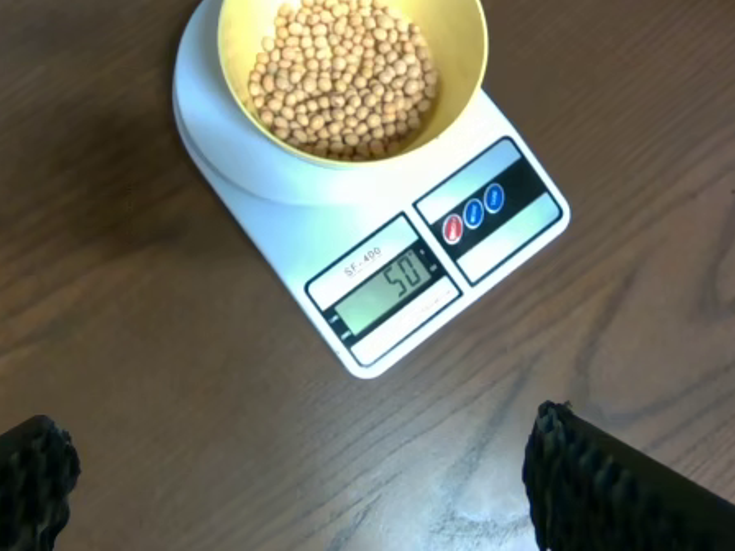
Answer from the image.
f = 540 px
> I'd like the distance from the camera to the scale.
(A) 9.5 cm
(B) 28.3 cm
(C) 19.7 cm
(D) 13.7 cm
(B)
> how wide is the beans, more than 23 cm?
(A) Yes
(B) No
(B)
> What's the distance between the scale at pixel (404, 281) and the beans at pixel (342, 76)?
(A) 6.3 cm
(B) 19.3 cm
(C) 11.0 cm
(D) 3.6 cm
(C)
